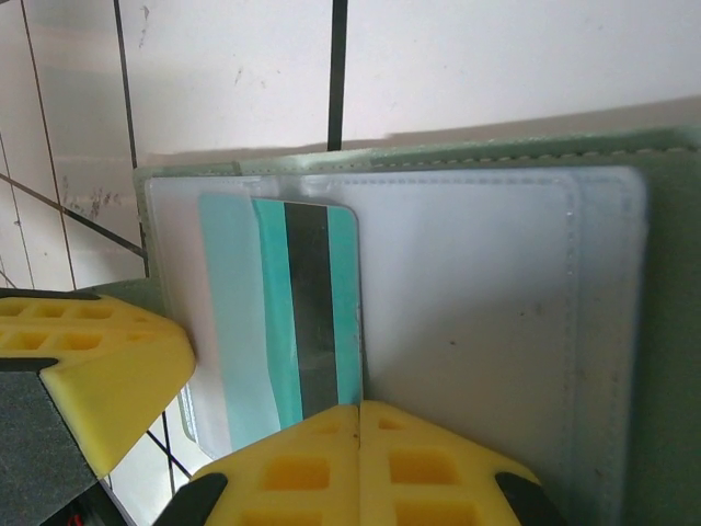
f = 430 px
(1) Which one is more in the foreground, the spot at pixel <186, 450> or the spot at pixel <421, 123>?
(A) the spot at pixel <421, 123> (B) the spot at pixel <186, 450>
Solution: (A)
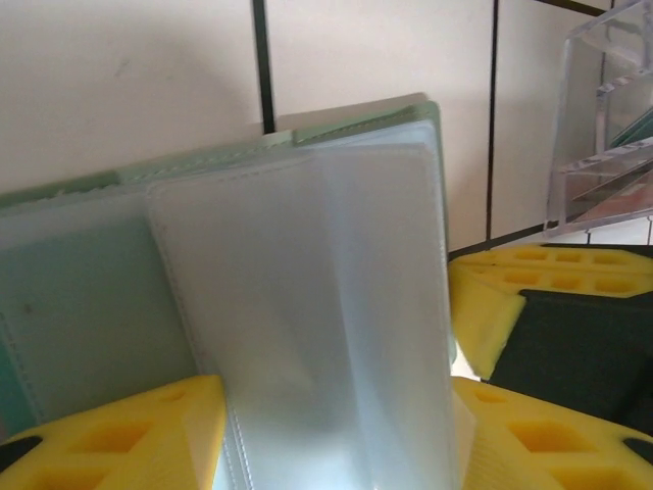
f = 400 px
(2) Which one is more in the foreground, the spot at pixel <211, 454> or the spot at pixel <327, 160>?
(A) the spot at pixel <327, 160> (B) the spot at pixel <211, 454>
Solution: (B)
